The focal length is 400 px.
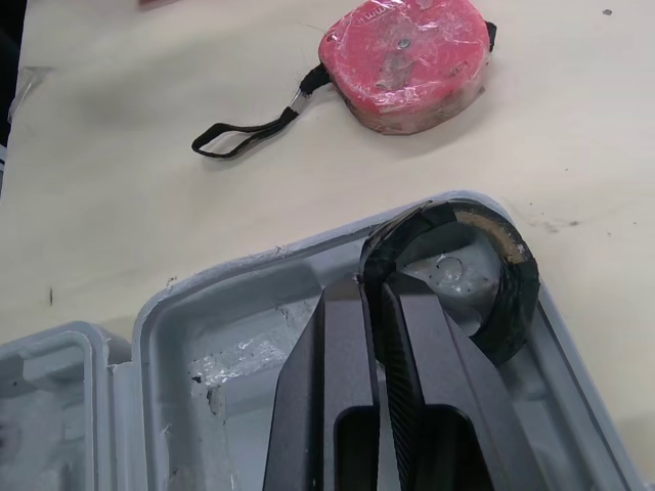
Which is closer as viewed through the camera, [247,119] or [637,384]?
[637,384]

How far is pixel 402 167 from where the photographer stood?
0.149m

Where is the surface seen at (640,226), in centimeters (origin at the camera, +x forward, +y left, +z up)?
(12.2, -9.5, 0.6)

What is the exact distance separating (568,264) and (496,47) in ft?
0.303

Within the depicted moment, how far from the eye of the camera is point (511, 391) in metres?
0.104

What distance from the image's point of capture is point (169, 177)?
0.173m

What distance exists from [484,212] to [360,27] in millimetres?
98

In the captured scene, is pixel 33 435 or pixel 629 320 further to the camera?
pixel 33 435

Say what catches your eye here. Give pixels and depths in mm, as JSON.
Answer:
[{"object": "black tape roll", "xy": [509, 276], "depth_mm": 94}]

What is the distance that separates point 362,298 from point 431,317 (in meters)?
0.015

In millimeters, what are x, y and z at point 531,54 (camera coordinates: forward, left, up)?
(154, -78, 74)

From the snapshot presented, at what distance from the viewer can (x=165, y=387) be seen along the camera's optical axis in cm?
12.5

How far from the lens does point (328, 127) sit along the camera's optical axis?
163 mm

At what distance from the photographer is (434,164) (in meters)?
0.146

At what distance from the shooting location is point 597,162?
0.433ft

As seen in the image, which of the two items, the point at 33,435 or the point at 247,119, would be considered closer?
the point at 33,435

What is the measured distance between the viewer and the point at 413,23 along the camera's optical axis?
0.489 feet

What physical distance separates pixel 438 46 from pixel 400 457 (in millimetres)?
133
